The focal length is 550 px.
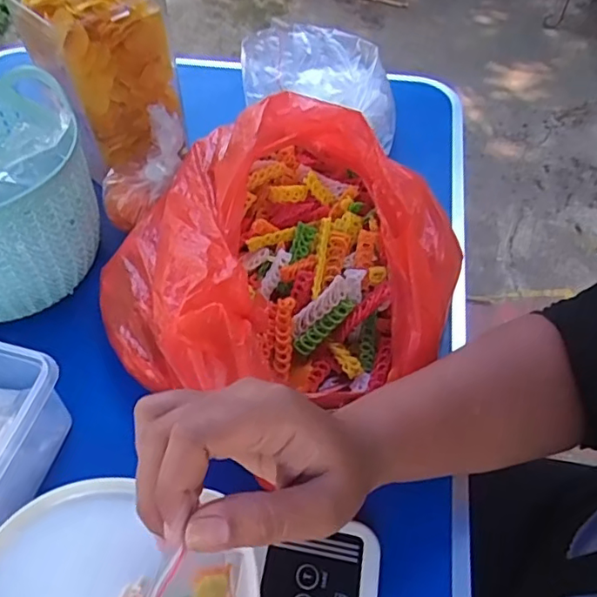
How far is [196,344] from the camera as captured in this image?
0.345 metres

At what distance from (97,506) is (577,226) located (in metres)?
1.361

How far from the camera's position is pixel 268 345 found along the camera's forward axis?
412 mm

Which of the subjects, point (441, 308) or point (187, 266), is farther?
point (441, 308)

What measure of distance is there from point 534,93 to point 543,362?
1.582 m

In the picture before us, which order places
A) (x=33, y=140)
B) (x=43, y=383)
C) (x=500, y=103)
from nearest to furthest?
(x=43, y=383)
(x=33, y=140)
(x=500, y=103)

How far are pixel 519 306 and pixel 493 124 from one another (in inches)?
26.34

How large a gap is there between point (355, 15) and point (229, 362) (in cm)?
217.0

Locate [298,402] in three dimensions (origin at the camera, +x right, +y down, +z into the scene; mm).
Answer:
(0, 46, 245)

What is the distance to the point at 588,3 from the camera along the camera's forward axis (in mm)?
1954

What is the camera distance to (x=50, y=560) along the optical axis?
304mm

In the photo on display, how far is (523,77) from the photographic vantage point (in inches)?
68.21

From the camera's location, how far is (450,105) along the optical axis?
0.629m

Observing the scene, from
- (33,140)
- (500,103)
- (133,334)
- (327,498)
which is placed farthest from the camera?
(500,103)

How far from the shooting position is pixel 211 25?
209.9 centimetres

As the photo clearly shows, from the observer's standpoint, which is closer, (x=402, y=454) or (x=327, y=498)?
(x=327, y=498)

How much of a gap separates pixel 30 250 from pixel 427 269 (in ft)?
0.962

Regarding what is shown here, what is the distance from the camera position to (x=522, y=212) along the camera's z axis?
142.9 centimetres

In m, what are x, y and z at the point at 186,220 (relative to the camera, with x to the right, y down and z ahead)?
(-0.083, -0.058, 0.411)

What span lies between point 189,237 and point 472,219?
1161mm

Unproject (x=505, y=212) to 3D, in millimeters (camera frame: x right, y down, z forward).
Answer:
(536, -222, 1430)

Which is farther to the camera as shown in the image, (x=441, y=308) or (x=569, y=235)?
(x=569, y=235)

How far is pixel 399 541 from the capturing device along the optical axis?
1.094ft
